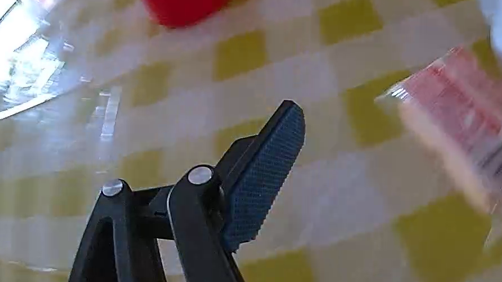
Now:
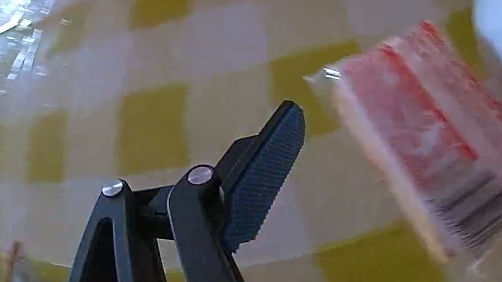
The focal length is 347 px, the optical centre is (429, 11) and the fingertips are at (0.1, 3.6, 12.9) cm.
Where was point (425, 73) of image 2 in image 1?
[462, 79]
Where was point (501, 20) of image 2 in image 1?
out of view
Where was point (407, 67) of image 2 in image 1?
[448, 78]
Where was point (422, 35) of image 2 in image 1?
[457, 55]
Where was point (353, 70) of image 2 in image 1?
[412, 84]
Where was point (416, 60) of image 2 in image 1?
[455, 72]
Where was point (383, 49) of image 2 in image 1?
[431, 68]
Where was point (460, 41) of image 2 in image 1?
[484, 57]
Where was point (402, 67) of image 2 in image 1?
[445, 78]
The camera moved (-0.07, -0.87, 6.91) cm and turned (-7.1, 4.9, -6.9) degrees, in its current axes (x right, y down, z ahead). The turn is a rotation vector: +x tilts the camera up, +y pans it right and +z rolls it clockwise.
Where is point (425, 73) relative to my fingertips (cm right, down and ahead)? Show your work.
Same point in image 1: (462, 79)
Lens distortion: small
Without the rotation = (462, 79) rotated by (7.1, -4.9, 6.9) degrees = (426, 37)
Disparity in y = 37 - 73 = -36 px
Pixels from centre = 37 - 11 = 26 px
Depth = (focal length × move down - pixels from centre × move ahead) / disparity = (347 × (-0.87) - 26 × 6.91) / (-36) = (-301.89 - 179.66) / (-36) = -481.55 / (-36) = 13.4 cm
Right of the camera = (x - centre x) × depth / focal length = (425 - 429) × 13.4 / 347 = -0.2 cm
Down from the camera = (y - centre y) × depth / focal length = (73 - 11) × 13.4 / 347 = 2.4 cm
From the fingertips = (right, down, depth) - fingertips = (-0.2, 2.4, 13.4) - (0.1, 3.6, 12.9) = (-0.3, -1.2, 0.5) cm
Would the fingertips close on that exact spot? maybe
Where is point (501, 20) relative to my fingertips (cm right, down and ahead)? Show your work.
Same point in image 1: out of view, so can't triangulate
Estimated depth ≈ 14.9 cm
Right of the camera = (x - centre x) × depth / focal length = (501 - 429) × 14.9 / 347 = 3.1 cm
Down from the camera = (y - centre y) × depth / focal length = (20 - 11) × 14.9 / 347 = 0.4 cm
From the fingertips = (right, down, depth) - fingertips = (3.1, 0.4, 14.9) - (0.1, 3.6, 12.9) = (3.0, -3.2, 2.0) cm
Would the fingertips close on that exact spot? no
